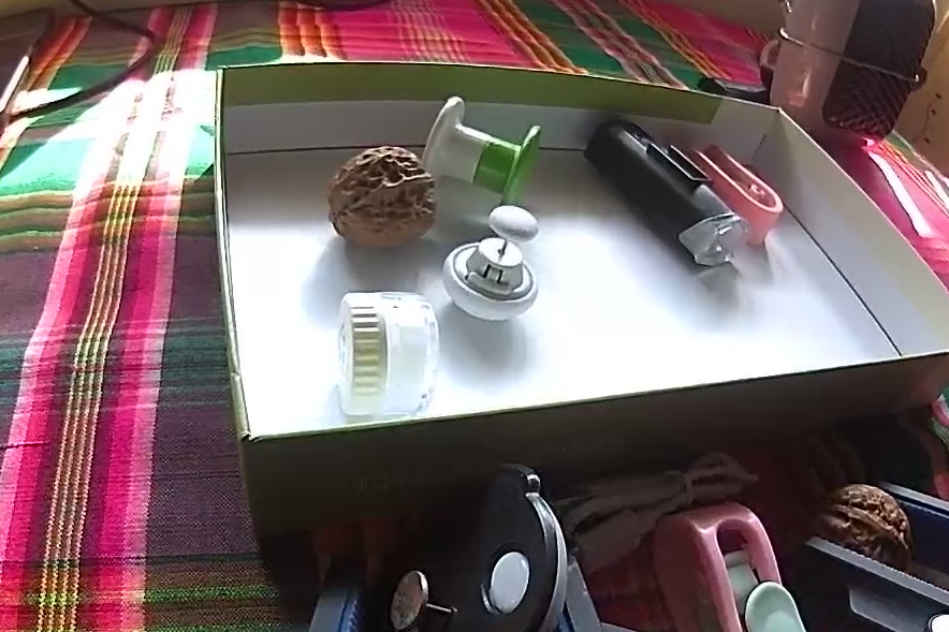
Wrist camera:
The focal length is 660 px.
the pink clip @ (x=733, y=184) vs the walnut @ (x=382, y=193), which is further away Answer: pink clip
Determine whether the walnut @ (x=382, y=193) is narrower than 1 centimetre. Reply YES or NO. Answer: NO.
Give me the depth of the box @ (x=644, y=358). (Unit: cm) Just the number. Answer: 18.4
